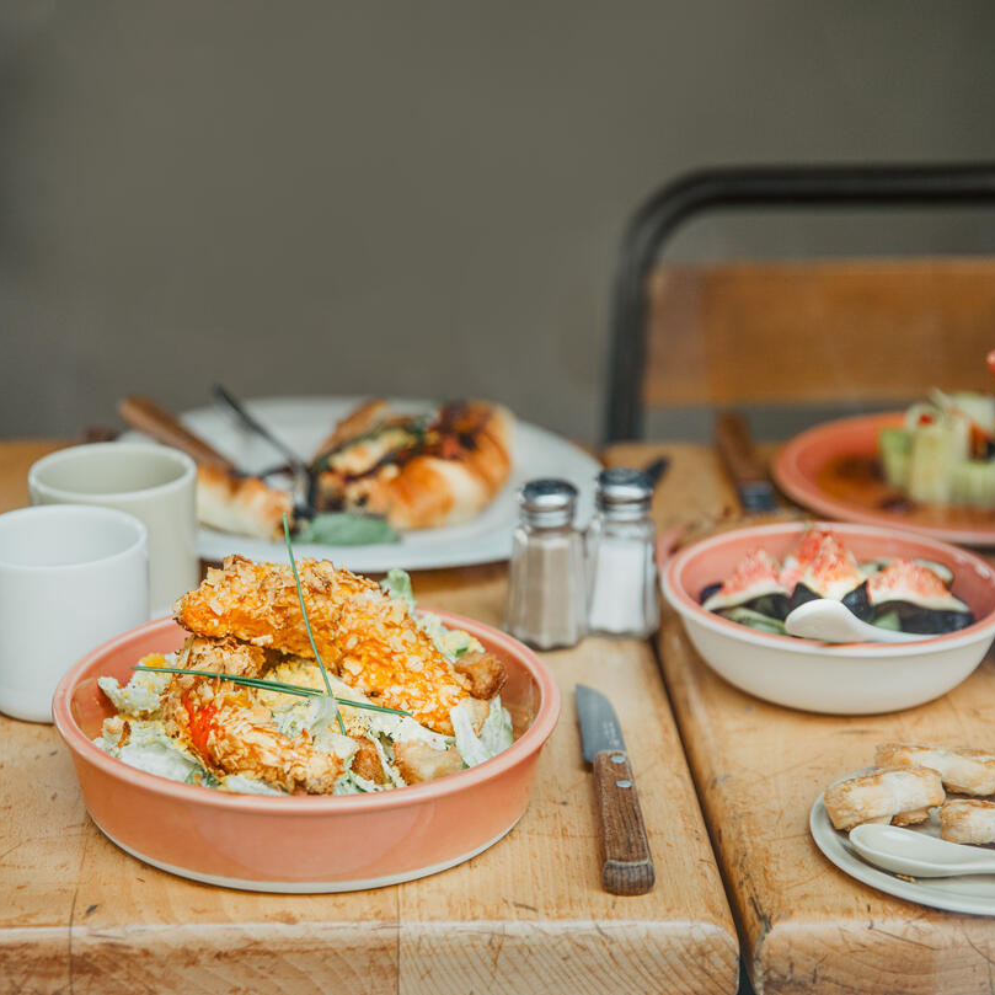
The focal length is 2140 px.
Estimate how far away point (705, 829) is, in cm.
98.2
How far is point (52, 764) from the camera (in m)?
1.024
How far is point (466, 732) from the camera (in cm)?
94.7
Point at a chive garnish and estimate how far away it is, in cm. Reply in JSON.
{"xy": [268, 685], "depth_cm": 93.3}
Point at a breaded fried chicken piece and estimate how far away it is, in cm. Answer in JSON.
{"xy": [338, 630], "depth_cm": 95.2}
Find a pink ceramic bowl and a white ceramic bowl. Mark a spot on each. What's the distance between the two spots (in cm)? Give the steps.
Pink ceramic bowl: pixel (301, 819), depth ≈ 89.0 cm
White ceramic bowl: pixel (848, 661), depth ≈ 103.5 cm
Offset in the image plane ≈ 26.1 cm
Depth offset = 103.5 − 89.0 = 14.5 cm
Straight-line distance = √(offset in the image plane² + depth offset²) = √(26.1² + 14.5²) = 29.9 cm
